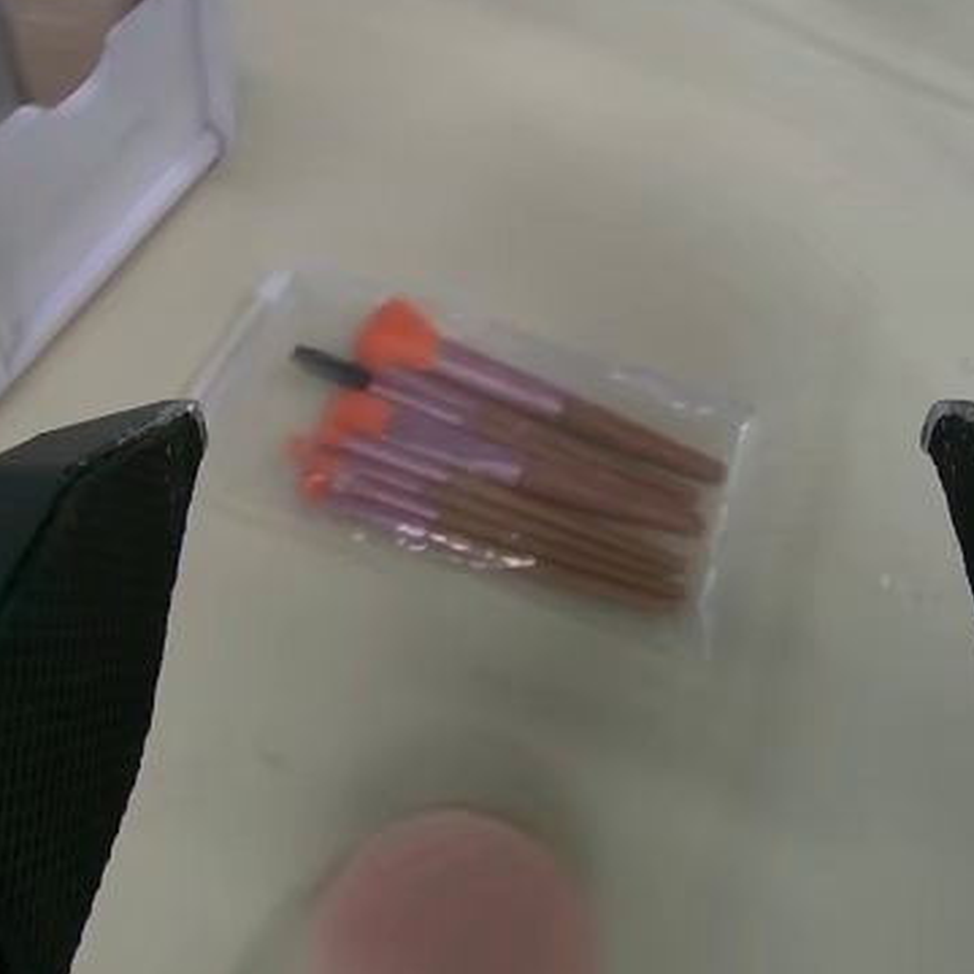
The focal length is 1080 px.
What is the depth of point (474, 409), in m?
0.291
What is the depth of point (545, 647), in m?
0.252
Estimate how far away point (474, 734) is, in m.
0.237
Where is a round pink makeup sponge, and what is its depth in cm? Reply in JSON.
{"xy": [453, 910], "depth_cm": 20.1}
